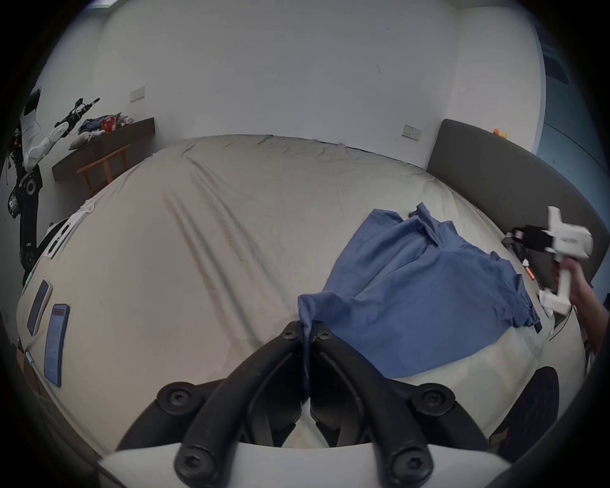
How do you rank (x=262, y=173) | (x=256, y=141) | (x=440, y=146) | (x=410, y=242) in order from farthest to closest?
(x=440, y=146), (x=256, y=141), (x=262, y=173), (x=410, y=242)

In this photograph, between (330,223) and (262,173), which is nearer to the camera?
(330,223)

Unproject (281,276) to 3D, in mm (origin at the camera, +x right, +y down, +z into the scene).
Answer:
(-36, 47, 259)

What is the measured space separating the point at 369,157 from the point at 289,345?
1184 millimetres

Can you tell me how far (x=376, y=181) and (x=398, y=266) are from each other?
46.3 centimetres

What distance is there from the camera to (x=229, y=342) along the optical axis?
174 mm

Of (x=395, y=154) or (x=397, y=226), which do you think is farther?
(x=395, y=154)

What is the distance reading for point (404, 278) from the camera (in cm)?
28.2

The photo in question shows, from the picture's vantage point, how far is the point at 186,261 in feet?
0.806

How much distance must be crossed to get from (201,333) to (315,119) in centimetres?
129.9

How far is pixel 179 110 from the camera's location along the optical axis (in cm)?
84.5

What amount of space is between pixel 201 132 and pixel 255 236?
4.066 ft

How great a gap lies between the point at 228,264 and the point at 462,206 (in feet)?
3.472

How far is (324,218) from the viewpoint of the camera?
0.396 meters

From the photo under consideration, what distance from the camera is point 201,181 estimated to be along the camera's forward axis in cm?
46.4

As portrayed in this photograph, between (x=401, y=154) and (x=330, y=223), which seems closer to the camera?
(x=330, y=223)

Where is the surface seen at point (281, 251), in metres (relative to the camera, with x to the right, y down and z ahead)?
(-0.039, 0.012, 0.298)

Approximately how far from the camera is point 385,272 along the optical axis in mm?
294

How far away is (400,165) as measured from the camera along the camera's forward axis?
1.061 meters

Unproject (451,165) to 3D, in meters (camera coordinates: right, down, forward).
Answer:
(1.071, -0.584, 0.950)

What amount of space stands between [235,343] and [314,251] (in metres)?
0.192

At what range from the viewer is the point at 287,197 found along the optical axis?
44.1cm

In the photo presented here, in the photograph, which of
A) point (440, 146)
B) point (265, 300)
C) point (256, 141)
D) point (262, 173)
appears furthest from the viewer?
point (440, 146)
